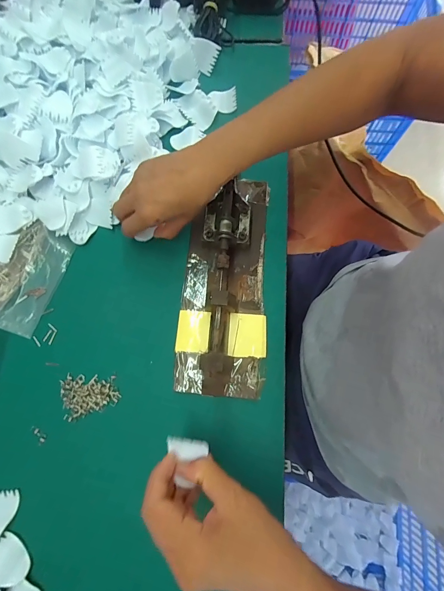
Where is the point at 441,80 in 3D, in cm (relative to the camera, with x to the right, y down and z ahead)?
(19.8, -19.4, 27.1)

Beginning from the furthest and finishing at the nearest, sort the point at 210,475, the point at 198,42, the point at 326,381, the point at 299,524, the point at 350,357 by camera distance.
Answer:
the point at 299,524 → the point at 198,42 → the point at 326,381 → the point at 350,357 → the point at 210,475

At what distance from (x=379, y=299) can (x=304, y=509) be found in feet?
2.847

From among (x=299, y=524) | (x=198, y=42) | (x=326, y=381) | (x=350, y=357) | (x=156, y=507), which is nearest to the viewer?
(x=156, y=507)

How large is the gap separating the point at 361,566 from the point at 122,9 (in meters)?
1.355

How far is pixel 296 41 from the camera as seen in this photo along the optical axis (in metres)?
1.172

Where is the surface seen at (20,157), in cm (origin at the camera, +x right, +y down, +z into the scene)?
(-25.7, -17.7, 39.3)

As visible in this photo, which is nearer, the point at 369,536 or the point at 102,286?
the point at 102,286

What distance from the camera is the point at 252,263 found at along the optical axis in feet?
1.288

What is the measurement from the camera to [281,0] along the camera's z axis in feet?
1.615

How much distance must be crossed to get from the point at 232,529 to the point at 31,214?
418 millimetres

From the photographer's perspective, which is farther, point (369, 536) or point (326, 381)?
point (369, 536)

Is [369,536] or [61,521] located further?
[369,536]

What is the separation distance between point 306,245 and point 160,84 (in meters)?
0.676

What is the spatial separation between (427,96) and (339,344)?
28.0cm

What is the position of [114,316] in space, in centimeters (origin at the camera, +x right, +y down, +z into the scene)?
(-15.0, 2.9, 43.0)

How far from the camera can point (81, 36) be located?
0.429 metres

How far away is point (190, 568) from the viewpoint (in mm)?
218

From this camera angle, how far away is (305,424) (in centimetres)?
48.2

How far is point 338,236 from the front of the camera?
91.8 cm

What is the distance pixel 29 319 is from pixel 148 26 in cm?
43.8

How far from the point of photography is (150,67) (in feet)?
1.411

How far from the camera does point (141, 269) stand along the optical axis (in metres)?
0.437
